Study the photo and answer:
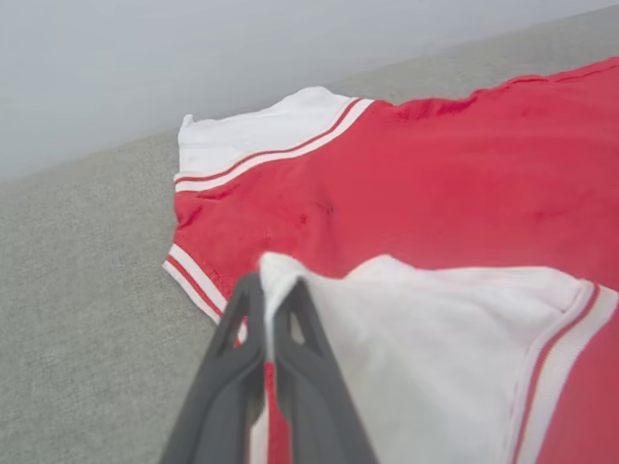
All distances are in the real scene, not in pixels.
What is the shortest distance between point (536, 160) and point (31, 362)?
1.065 feet

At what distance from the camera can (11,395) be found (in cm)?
21.3

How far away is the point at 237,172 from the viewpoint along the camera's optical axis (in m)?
0.309

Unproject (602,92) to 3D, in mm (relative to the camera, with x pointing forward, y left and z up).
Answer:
(361, -229, 109)

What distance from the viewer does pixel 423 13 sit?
62.4 centimetres

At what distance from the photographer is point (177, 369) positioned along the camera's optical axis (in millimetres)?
217

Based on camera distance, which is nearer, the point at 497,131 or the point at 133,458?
the point at 133,458

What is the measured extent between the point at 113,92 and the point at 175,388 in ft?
1.432

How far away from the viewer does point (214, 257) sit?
25.1 cm

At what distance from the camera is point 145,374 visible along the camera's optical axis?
0.710 ft

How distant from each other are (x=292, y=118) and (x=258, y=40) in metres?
0.245

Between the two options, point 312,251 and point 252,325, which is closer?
point 252,325

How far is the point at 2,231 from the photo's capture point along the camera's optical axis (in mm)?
310

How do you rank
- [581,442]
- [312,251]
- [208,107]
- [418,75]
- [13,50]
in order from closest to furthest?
[581,442] → [312,251] → [418,75] → [13,50] → [208,107]

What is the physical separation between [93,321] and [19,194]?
173 mm

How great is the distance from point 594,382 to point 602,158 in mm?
168

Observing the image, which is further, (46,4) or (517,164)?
(46,4)

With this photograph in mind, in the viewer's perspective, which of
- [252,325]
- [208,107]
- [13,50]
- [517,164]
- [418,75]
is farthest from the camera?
[208,107]

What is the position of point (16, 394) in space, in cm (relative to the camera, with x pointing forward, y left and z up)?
(21.4, 14.5, -8.0)

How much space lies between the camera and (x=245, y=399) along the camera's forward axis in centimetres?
7.1

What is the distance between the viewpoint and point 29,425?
0.202m

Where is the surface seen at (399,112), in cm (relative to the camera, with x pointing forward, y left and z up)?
(34.9, -6.9, 9.1)

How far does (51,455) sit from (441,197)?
9.84 inches
